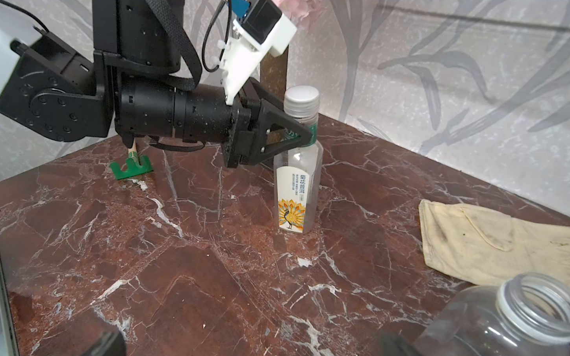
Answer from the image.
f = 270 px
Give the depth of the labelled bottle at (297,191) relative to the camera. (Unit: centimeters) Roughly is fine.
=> 36
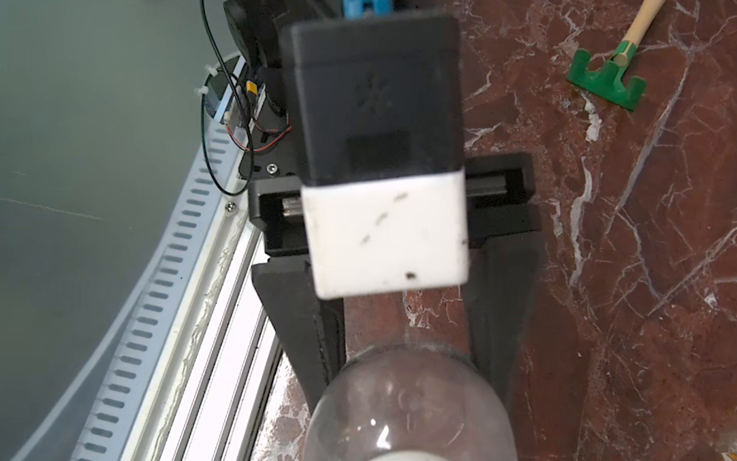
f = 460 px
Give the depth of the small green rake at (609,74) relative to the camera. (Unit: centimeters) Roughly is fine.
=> 44
